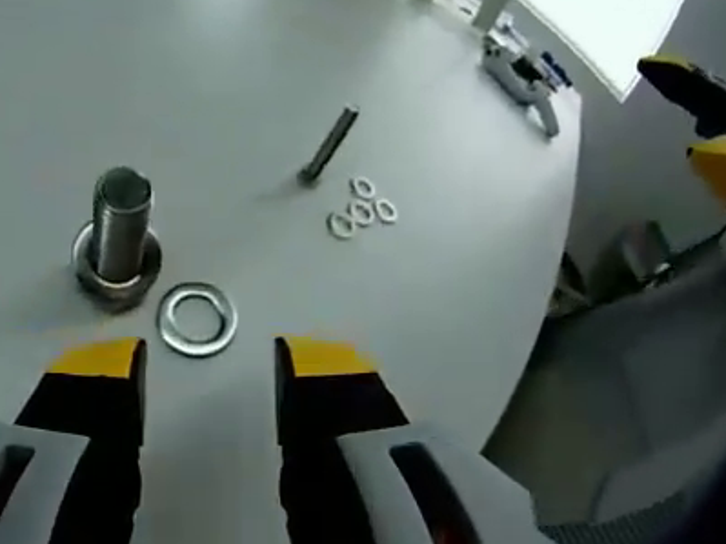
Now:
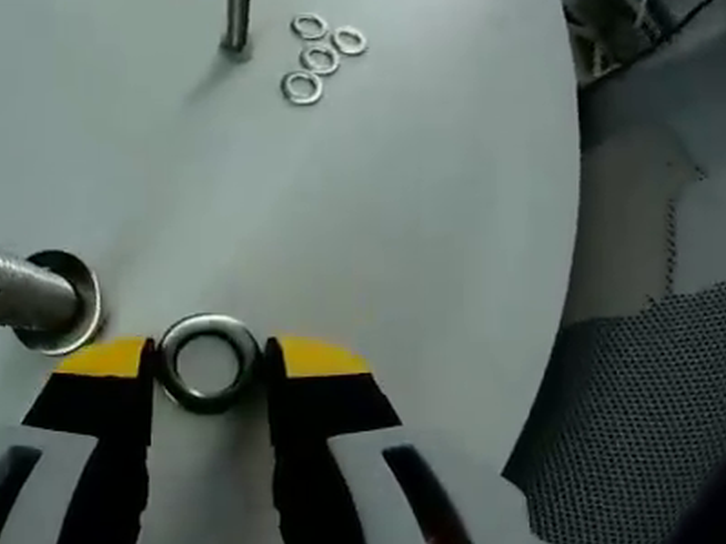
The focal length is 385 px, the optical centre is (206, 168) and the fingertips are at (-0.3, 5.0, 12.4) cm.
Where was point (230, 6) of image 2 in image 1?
[322, 147]
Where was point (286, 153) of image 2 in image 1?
[312, 262]
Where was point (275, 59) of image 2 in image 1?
[331, 198]
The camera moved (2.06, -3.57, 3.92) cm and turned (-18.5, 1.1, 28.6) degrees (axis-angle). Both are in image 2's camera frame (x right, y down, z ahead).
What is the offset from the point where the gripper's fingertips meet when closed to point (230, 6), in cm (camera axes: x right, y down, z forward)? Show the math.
Same point in image 1: (322, 147)
Lens distortion: too large to triangulate
Depth ≈ 15.1 cm
Right of the camera ≈ 1.0 cm
Down from the camera ≈ -6.8 cm
From the fingertips = (right, down, depth) − fingertips = (1.0, -6.8, 15.1) − (-0.3, 5.0, 12.4) = (1.3, -11.8, 2.7) cm
Between the fingers? no
